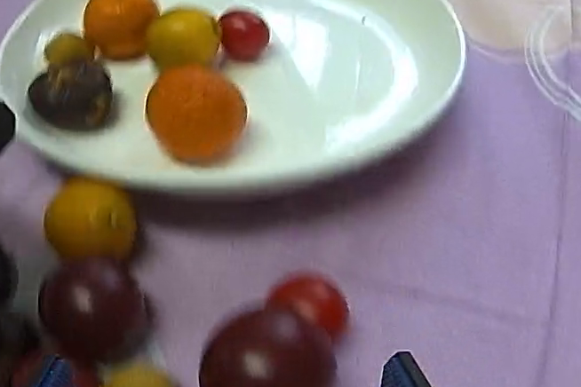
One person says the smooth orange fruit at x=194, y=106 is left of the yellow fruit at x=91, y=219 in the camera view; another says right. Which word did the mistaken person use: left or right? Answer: left
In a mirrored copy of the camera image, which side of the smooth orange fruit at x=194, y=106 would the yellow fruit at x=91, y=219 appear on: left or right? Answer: right
